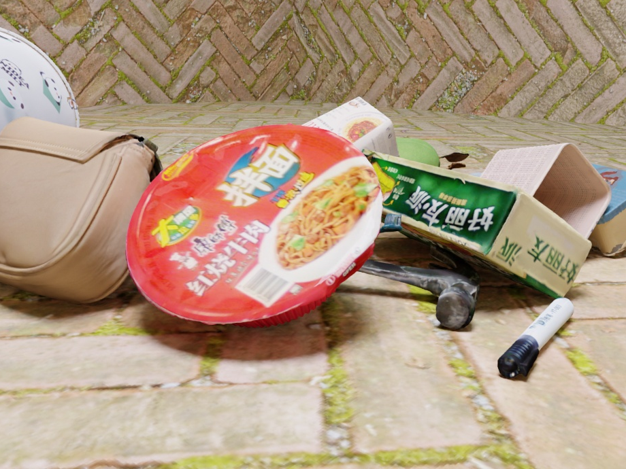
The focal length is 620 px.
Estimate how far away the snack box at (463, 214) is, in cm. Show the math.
Edge pixels: (363, 152), (590, 247)
Real size ~ 23.7 cm
Size in the image = sqrt((590 - 363)**2 + (247 - 152)**2) = 246 px
Depth = focal length * real size / size in the image = 620 * 23.7 / 246 = 59.7 cm
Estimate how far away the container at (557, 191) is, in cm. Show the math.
Edge pixels: (496, 153), (602, 215)
Real size ~ 13.2 cm
Size in the image = sqrt((602 - 496)**2 + (215 - 153)**2) = 123 px
Depth = focal length * real size / size in the image = 620 * 13.2 / 123 = 66.5 cm
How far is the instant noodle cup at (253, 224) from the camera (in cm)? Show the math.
Edge pixels: (128, 226), (380, 226)
Real size ~ 19.4 cm
Size in the image = 380 - 128 = 252 px
Depth = focal length * real size / size in the image = 620 * 19.4 / 252 = 47.7 cm
